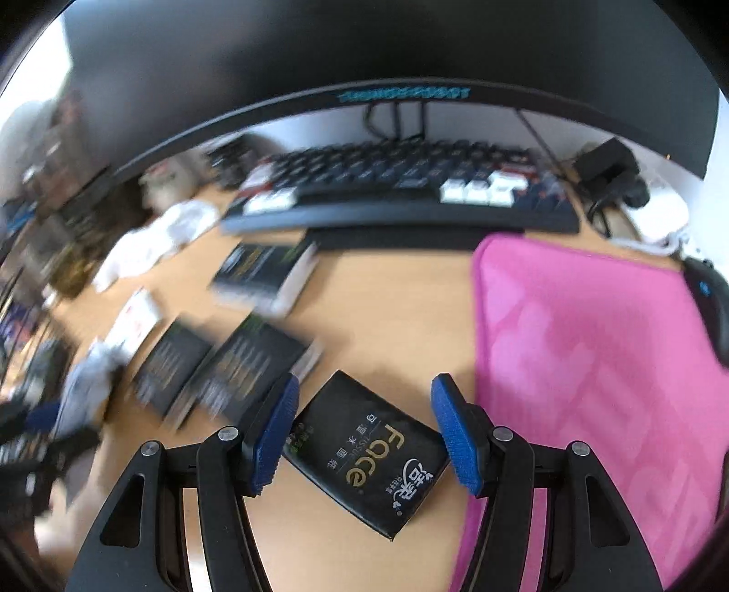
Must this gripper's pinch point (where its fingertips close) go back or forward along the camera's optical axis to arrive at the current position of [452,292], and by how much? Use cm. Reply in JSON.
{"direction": "forward", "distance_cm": 3.4}

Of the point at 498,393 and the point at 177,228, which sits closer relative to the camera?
the point at 498,393

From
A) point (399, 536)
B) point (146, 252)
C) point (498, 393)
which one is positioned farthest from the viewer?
point (146, 252)

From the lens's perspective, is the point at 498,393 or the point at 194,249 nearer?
the point at 498,393

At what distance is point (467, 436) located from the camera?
2.92 inches

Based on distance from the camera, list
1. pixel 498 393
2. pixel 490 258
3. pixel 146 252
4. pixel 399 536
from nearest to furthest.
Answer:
pixel 399 536 < pixel 498 393 < pixel 490 258 < pixel 146 252

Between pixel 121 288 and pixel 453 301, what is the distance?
33.2 cm

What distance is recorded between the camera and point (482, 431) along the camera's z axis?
7.5 centimetres

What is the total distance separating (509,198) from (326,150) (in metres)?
0.18

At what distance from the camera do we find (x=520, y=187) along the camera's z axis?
0.594 feet

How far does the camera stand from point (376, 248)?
0.19m

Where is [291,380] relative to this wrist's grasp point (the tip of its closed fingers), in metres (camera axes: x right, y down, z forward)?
(-0.030, -0.006, -0.021)

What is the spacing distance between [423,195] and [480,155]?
8.3 centimetres

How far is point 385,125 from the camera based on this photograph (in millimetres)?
250

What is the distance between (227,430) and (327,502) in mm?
62

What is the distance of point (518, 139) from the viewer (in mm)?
236

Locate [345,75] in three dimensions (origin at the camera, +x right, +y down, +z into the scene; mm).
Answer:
(-10, -129, 117)

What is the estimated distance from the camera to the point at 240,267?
174 millimetres

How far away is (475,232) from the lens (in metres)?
0.19

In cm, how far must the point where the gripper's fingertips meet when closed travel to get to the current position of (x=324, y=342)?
3.7

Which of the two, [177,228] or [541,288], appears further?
[177,228]

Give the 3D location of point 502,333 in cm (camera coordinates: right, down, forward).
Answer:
(7.5, 1.5, 13.7)

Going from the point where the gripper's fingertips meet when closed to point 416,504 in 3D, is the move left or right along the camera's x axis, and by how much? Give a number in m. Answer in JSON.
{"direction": "right", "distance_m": 0.018}

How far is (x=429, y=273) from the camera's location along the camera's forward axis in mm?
174

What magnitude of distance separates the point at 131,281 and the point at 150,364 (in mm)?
170

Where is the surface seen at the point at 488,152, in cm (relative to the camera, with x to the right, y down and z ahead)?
(11.5, -14.1, 21.1)

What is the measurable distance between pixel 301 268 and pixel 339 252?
0.120 ft
